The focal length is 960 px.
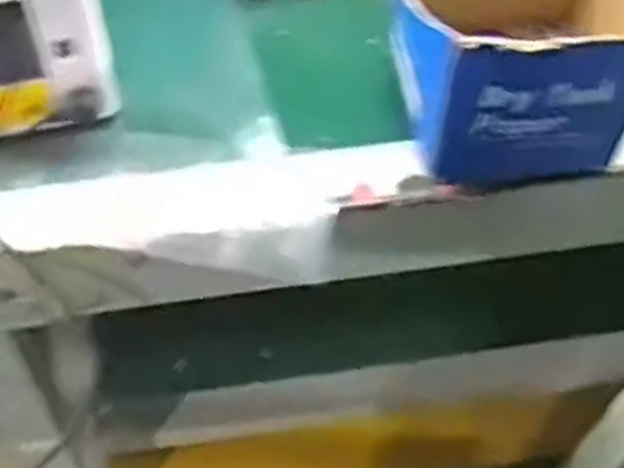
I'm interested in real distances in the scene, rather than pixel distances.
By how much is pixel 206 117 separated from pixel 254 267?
114 millimetres

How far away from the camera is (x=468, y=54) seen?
55.3 cm

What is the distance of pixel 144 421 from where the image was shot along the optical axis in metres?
1.184

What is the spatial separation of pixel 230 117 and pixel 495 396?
781 millimetres

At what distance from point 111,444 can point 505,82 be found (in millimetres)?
796

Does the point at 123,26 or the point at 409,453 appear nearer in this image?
the point at 123,26

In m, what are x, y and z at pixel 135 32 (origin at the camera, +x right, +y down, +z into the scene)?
(-0.131, -0.149, 0.698)

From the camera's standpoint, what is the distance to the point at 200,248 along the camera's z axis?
617 mm

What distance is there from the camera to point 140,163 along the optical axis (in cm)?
65.1

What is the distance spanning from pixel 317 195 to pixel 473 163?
0.330ft

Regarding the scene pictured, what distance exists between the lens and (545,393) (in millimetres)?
1323

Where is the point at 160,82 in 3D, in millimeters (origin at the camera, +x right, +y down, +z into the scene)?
(-109, -109, 682)

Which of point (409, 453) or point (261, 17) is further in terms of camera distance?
point (409, 453)

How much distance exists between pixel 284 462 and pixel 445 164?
76.9 centimetres

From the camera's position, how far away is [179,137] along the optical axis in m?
0.664

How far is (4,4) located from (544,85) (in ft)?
1.058

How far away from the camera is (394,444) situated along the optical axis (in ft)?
4.310

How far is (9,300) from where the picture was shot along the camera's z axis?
0.641 metres

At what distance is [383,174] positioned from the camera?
634 mm

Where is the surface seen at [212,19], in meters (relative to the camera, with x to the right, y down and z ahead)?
(-0.071, -0.153, 0.680)
